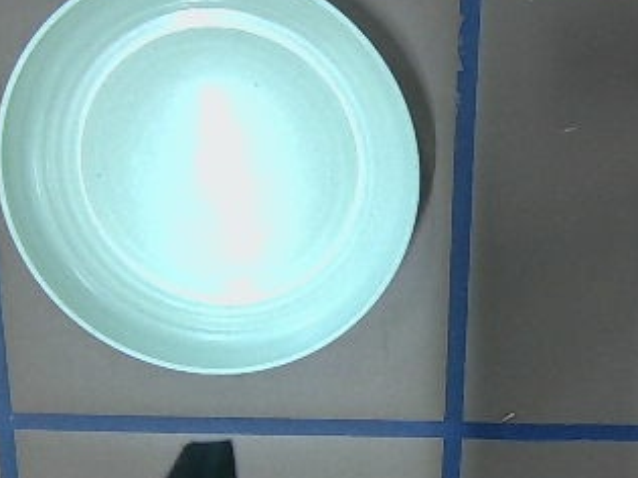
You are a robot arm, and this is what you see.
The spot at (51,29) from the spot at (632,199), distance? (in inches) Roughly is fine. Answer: The distance is about 11 in.
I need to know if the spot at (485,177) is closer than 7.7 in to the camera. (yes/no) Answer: No
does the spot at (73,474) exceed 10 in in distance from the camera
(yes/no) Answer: Yes
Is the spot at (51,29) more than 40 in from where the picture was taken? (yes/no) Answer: No
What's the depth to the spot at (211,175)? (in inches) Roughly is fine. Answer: The depth is 19 in.
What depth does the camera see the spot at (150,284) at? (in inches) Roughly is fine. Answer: Estimated at 19 in.
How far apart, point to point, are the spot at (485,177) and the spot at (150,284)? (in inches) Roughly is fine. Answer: My estimate is 7 in.
